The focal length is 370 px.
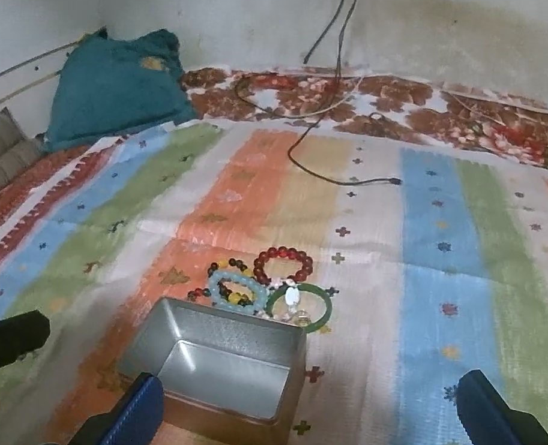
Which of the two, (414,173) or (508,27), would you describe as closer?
(414,173)

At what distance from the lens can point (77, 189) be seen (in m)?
0.650

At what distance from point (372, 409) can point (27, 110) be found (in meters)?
1.168

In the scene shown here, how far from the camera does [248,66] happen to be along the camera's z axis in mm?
1129

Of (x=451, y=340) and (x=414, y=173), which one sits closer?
(x=451, y=340)

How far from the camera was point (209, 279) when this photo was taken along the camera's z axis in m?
0.423

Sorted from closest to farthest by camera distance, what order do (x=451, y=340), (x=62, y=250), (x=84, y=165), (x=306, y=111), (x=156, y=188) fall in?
(x=451, y=340) → (x=62, y=250) → (x=156, y=188) → (x=84, y=165) → (x=306, y=111)

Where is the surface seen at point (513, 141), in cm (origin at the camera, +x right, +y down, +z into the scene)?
(58.6, -22.8, 77.1)

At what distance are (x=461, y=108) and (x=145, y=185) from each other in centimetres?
79.1

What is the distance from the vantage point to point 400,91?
0.933 metres

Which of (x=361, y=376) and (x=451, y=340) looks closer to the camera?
(x=361, y=376)

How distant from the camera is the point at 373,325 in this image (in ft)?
1.199

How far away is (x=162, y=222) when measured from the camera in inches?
20.78

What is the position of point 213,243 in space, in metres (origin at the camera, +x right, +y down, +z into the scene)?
(-0.081, 0.027, 0.493)

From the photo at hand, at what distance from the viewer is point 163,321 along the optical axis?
1.079ft

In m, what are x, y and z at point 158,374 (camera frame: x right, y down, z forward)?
(-0.113, 0.139, 0.317)

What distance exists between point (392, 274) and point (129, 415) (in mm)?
385

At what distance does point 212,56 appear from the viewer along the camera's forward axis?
114.6 centimetres

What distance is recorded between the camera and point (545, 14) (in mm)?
711

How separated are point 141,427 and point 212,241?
0.408 metres

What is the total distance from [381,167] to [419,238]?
217 mm

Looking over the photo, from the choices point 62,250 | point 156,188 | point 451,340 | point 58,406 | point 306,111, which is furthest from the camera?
point 306,111

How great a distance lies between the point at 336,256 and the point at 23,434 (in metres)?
0.414
